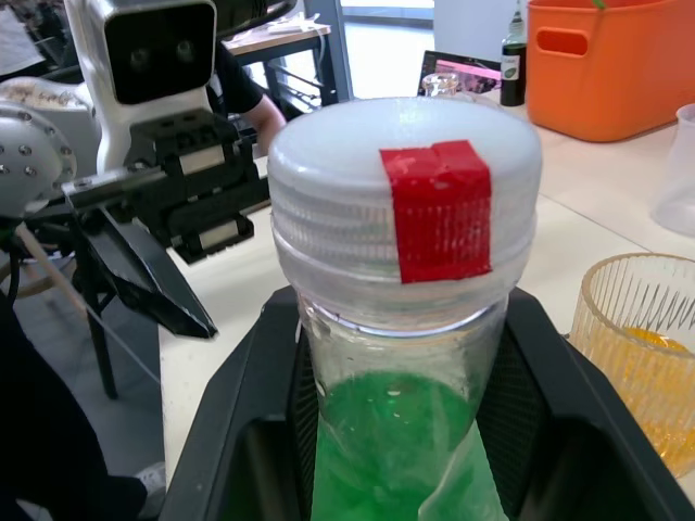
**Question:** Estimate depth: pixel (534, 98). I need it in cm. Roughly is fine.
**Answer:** 58 cm

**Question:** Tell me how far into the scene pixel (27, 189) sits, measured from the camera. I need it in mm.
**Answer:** 210 mm

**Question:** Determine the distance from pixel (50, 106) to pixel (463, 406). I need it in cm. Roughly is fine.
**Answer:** 23 cm

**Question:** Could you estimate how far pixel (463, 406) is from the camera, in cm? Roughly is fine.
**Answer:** 7 cm

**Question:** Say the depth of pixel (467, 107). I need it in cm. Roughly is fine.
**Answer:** 7 cm

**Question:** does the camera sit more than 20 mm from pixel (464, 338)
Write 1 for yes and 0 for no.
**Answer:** 1

